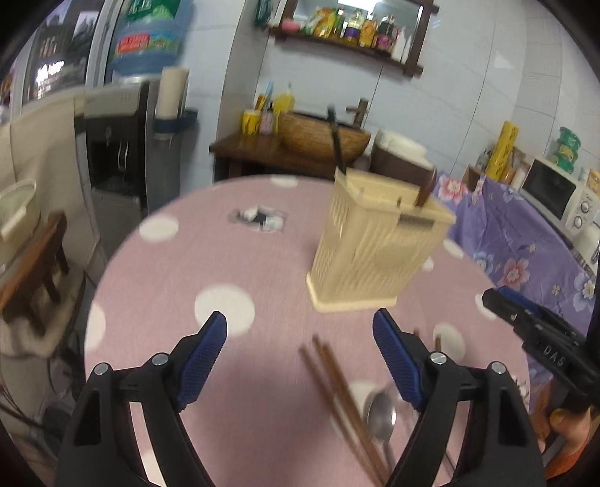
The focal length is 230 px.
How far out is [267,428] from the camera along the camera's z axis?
0.157 meters

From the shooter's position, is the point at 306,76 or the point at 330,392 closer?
the point at 330,392

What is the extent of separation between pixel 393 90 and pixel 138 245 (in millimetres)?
1235

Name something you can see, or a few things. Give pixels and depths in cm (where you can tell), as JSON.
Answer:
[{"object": "pink dotted table", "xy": [168, 285], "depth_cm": 25.0}, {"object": "brown handle", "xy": [425, 191], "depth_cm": 24.8}, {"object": "spoon", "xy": [380, 416], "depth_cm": 17.2}, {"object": "holder", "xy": [375, 247], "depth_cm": 22.3}, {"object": "black utensil", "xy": [335, 138]}, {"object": "brown chopsticks", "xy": [337, 390], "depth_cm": 19.9}]

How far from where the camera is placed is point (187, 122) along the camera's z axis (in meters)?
0.618

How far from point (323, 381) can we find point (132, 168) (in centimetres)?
80.9

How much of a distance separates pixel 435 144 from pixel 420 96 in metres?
0.287

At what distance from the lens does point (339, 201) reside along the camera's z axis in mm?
217

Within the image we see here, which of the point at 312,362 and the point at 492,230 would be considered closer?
the point at 312,362

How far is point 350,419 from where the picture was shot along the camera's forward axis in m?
0.176

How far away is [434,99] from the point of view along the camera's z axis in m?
0.861

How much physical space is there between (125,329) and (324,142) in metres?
0.761

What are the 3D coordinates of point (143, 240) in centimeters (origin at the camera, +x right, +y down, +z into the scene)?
(-24.2, -1.7, 29.4)

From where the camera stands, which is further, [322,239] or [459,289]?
[459,289]

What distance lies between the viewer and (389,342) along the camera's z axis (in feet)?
0.288

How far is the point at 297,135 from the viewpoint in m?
0.741

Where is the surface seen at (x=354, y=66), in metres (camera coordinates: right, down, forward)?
(0.265, -0.912, 0.838)

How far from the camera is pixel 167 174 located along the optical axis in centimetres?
76.7
